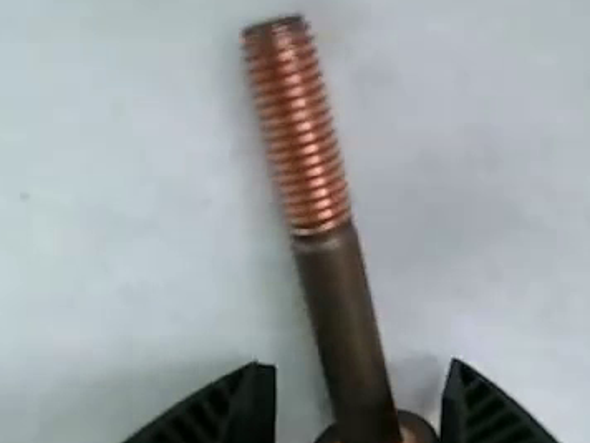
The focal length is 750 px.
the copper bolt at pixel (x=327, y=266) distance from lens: 11.2 centimeters.
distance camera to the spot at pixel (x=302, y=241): 11.2 centimeters.
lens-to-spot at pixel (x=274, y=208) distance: 11.6 centimeters.
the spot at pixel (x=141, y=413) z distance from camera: 12.8 centimeters.
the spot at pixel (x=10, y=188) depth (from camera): 11.3 centimeters.
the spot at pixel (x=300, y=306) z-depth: 12.2 centimeters.
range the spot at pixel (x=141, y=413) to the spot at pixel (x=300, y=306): 3.4 centimeters.
